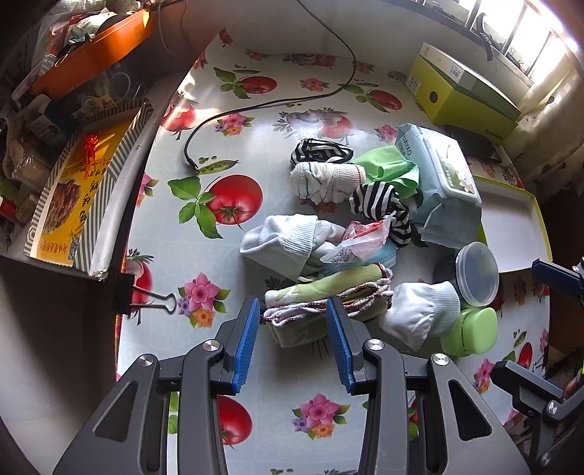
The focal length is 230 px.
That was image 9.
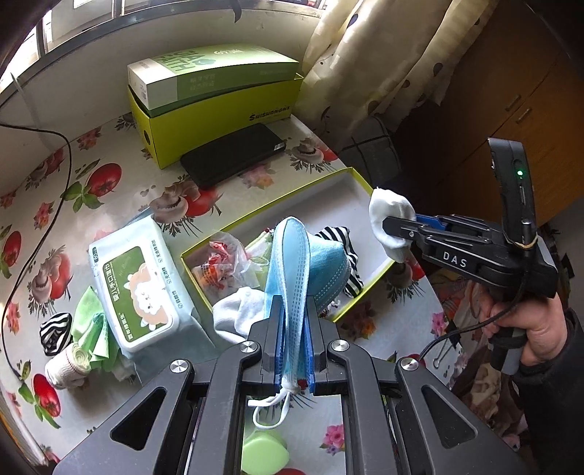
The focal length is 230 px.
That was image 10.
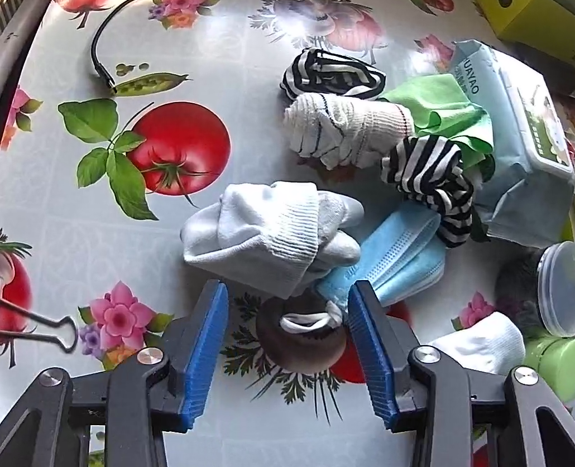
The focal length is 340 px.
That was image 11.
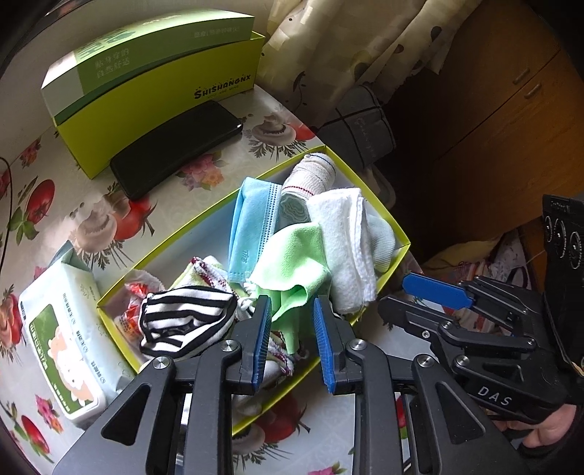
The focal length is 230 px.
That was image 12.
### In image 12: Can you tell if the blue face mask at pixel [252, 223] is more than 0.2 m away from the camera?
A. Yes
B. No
B

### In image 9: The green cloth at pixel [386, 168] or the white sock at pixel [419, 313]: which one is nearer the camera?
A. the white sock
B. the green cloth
A

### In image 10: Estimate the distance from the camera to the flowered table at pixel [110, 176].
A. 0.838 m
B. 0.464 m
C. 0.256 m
C

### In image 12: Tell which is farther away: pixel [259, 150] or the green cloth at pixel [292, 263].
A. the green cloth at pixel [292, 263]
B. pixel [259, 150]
B

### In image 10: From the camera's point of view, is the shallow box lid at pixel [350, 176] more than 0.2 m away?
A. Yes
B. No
A

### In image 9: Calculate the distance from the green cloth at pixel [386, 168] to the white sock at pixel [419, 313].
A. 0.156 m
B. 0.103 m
A

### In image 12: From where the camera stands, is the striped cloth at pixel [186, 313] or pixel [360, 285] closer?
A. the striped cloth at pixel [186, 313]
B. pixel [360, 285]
A

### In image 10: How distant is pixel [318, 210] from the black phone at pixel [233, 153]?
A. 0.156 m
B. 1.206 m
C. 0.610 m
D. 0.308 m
A

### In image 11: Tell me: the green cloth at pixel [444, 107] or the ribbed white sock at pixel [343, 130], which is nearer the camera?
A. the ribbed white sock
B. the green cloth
A

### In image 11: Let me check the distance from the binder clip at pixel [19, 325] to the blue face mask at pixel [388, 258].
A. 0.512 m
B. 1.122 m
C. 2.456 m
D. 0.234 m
D

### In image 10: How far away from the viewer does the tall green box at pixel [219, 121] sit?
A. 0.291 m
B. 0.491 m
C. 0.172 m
A

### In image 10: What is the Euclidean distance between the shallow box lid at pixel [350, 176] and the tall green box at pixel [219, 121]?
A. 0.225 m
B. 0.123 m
A

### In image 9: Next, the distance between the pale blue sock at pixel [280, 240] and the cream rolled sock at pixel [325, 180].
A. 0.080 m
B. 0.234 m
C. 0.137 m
A

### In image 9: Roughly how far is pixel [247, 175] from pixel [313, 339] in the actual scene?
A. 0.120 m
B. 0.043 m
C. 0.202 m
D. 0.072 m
C

